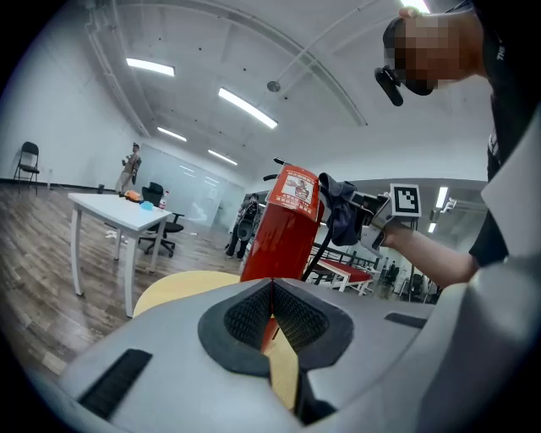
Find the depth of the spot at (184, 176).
Its depth is about 483.1 cm.
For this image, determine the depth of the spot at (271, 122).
It's about 211.2 cm away.
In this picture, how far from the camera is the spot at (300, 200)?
I'd say 23.0 cm.
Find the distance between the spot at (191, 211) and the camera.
502.8 cm from the camera.
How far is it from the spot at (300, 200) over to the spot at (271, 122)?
258.4 cm or so.
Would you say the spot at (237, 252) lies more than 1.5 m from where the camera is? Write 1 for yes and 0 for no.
1
